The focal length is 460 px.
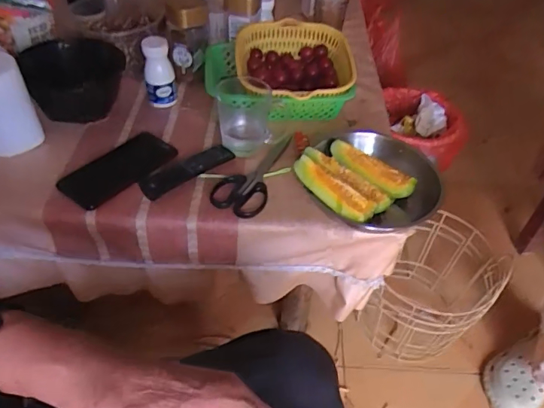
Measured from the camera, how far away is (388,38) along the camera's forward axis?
4.540ft

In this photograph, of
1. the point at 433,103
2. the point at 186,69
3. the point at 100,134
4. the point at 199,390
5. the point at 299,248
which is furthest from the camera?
the point at 433,103

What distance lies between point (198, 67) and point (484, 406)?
0.86 m

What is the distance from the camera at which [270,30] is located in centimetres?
83.6

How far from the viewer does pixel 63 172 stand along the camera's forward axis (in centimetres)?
68.0

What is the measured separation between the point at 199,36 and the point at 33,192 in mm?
409

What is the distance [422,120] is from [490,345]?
0.58 metres

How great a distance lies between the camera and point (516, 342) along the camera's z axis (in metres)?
0.96

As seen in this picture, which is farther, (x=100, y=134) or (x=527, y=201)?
(x=527, y=201)

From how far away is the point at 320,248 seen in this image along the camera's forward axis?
649 mm

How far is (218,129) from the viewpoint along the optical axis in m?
0.75

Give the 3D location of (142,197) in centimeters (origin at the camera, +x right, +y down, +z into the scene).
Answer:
(-17.9, -0.9, 64.8)

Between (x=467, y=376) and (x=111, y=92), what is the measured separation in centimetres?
86.8

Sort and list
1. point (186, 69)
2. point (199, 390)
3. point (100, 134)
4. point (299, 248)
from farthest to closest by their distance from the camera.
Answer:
point (186, 69)
point (100, 134)
point (299, 248)
point (199, 390)

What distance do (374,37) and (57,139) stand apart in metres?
1.04

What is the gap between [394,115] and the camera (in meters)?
1.27

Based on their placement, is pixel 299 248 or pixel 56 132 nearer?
pixel 299 248

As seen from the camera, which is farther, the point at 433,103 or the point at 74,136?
the point at 433,103

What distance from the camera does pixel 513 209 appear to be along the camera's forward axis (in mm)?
1287

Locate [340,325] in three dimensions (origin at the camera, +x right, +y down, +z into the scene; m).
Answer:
(0.150, 0.265, 0.996)

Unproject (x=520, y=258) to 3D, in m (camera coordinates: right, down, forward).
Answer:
(0.655, 0.144, 1.181)

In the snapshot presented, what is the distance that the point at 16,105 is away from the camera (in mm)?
653

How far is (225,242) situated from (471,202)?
0.99 meters
